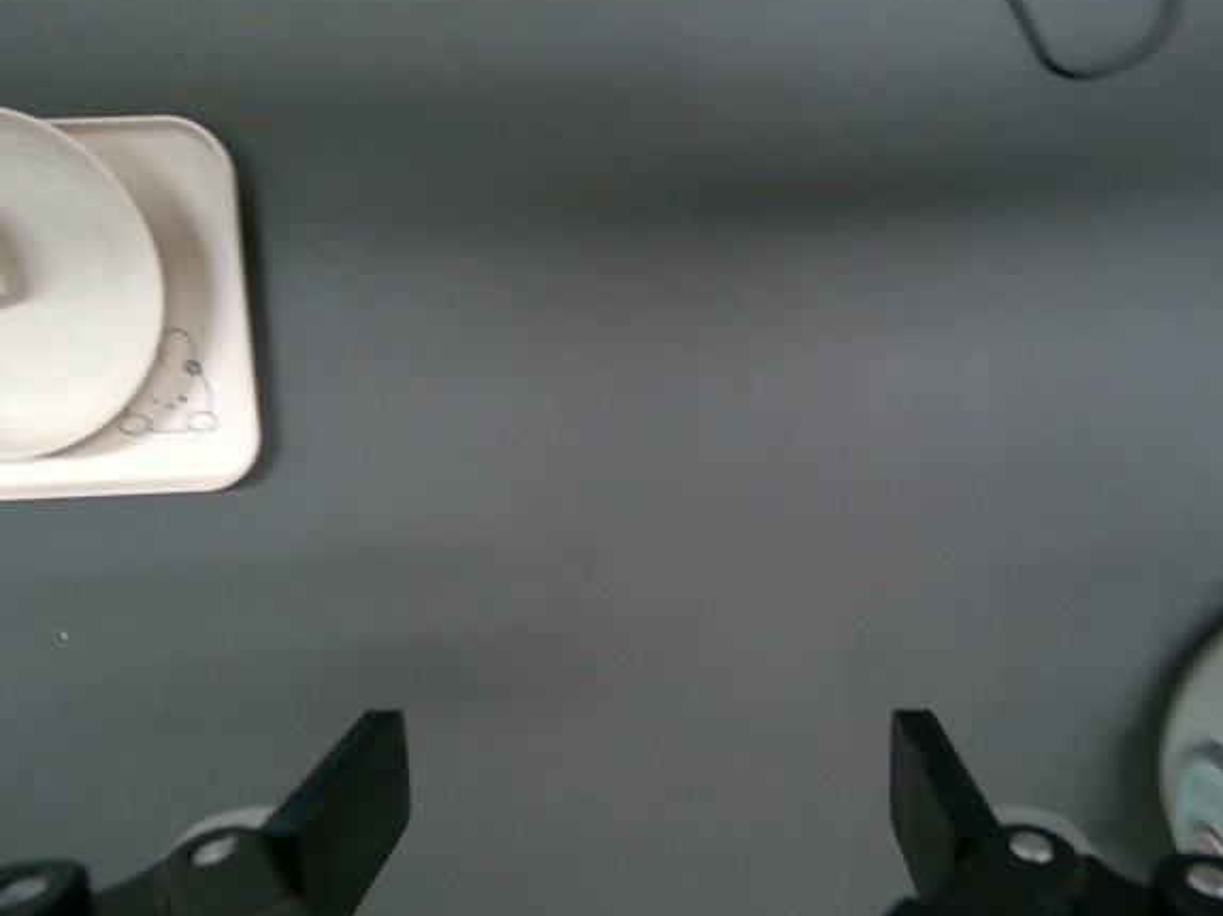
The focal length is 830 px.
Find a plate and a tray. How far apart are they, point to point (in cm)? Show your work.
Plate: pixel (77, 284), depth ≈ 49.2 cm
Tray: pixel (214, 297), depth ≈ 49.7 cm
Difference across the image ≈ 8.1 cm
Depth difference = 49.7 − 49.2 = 0.5 cm
Straight-line distance = √(difference across the image² + depth difference²) = √(8.1² + 0.5²) = 8.1 cm
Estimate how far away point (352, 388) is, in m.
0.511
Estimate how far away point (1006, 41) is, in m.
0.505
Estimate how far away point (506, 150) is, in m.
0.499
